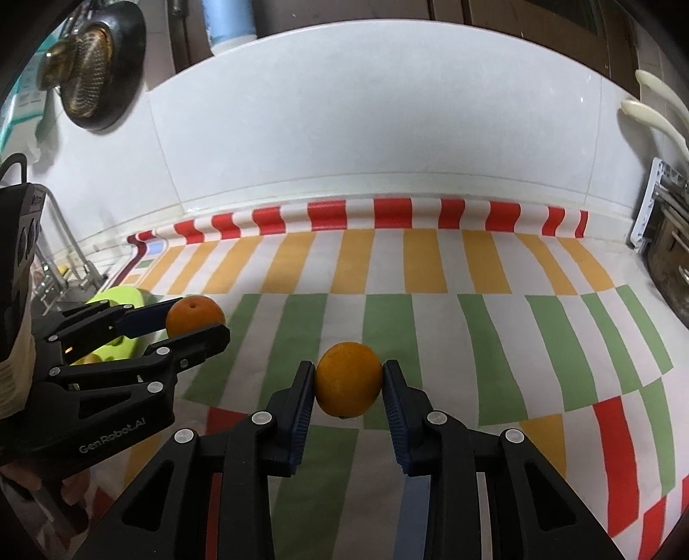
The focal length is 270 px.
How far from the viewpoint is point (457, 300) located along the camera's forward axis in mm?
210

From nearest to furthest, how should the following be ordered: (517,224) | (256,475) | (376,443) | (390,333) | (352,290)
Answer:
1. (256,475)
2. (376,443)
3. (390,333)
4. (352,290)
5. (517,224)

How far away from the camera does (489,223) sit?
27.4 cm

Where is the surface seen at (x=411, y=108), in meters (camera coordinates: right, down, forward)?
(0.065, -0.195, 0.221)

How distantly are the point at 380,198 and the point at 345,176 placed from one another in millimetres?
50

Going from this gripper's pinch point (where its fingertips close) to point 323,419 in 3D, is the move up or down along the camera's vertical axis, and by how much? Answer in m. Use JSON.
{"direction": "down", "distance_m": 0.039}

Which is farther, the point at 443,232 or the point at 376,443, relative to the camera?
the point at 443,232

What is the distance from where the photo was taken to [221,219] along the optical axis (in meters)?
0.305

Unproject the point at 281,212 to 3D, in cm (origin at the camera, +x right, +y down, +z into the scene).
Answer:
(-7.8, -9.9, 29.4)

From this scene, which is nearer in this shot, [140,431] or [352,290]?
[140,431]

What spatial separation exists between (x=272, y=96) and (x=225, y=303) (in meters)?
0.228

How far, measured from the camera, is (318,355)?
0.612ft

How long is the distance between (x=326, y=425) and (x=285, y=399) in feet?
0.246

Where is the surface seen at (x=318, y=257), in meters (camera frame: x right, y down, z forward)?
(-0.031, -0.041, 0.274)

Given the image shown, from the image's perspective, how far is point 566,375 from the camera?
14.1 centimetres

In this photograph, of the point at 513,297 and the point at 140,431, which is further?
the point at 513,297

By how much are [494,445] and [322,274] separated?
21.2 cm

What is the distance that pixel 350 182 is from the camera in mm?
287

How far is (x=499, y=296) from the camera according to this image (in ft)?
0.680

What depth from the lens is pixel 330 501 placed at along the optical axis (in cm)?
11.3

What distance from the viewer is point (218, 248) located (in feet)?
1.048

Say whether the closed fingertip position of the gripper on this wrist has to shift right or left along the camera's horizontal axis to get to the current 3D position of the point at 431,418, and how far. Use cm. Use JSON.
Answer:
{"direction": "right", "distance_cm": 2.4}

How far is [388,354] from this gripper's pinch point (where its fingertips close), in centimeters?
5.8

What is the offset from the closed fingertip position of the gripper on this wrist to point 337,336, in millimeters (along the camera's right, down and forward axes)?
(-9, -7, 68)

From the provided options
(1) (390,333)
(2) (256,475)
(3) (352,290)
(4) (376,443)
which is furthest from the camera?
(3) (352,290)

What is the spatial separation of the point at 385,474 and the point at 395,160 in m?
0.290

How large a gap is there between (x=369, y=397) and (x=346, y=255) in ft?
0.610
